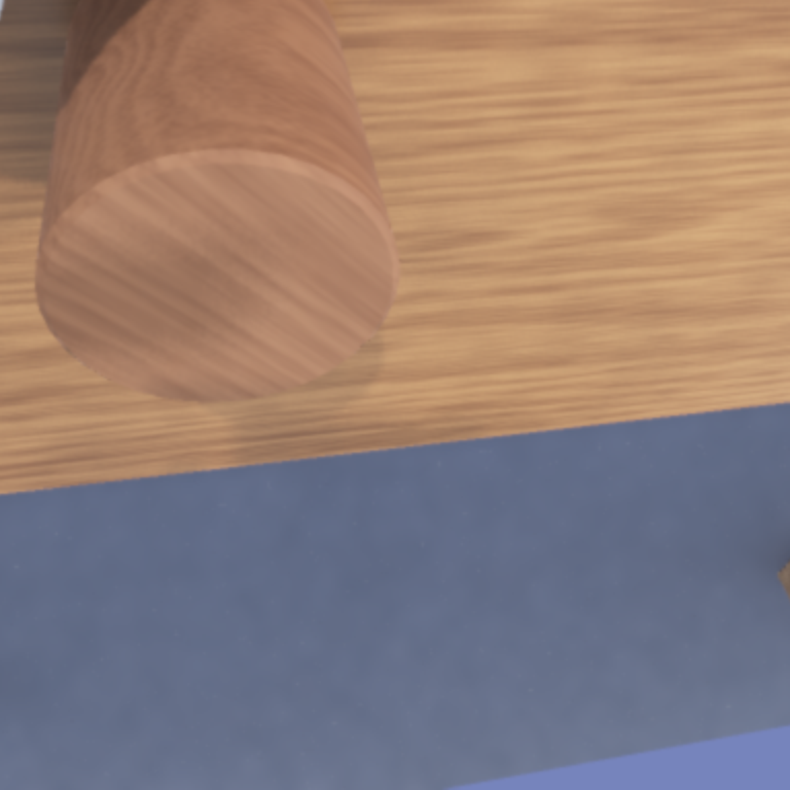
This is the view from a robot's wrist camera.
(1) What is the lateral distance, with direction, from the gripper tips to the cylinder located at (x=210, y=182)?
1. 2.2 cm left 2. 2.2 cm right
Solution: 1
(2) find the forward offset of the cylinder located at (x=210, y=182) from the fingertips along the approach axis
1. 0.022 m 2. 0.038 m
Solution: 2
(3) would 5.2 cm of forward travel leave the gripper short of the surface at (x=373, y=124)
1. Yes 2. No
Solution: 1
